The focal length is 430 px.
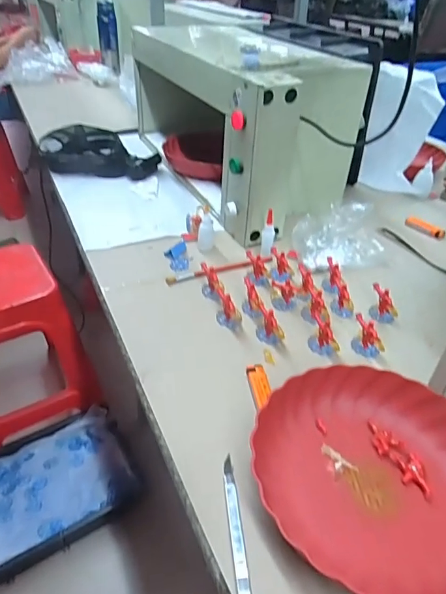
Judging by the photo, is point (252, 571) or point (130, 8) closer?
point (252, 571)

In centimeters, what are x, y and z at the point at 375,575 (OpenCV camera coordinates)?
(13.6, 25.0, 39.0)

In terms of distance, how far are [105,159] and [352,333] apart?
0.764 m

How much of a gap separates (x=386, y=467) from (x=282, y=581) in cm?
16.3

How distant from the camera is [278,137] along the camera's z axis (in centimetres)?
72.5

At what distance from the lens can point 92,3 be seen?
1951 mm

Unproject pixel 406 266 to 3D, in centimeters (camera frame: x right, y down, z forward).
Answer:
(33.5, -5.6, 79.2)

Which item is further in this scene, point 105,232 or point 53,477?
point 53,477

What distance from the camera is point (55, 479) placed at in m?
1.142

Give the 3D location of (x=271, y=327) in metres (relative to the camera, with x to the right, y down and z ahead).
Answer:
(0.067, 0.042, 0.598)

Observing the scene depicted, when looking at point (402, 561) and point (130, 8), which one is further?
point (130, 8)

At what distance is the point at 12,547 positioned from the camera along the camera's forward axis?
1.000m

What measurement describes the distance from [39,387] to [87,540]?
0.628 metres

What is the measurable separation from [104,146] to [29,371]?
0.844 m

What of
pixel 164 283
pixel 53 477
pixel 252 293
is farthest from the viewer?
pixel 53 477

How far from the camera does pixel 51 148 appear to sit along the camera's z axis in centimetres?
108.3

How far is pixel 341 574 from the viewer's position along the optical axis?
390mm

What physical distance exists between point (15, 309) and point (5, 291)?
0.213 ft

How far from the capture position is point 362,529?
0.416 metres

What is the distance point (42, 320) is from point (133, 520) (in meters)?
0.559

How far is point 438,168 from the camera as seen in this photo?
1.187 m

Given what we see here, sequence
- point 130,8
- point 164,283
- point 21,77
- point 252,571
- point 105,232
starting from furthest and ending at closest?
1. point 130,8
2. point 21,77
3. point 105,232
4. point 164,283
5. point 252,571

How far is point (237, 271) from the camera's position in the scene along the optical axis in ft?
2.451
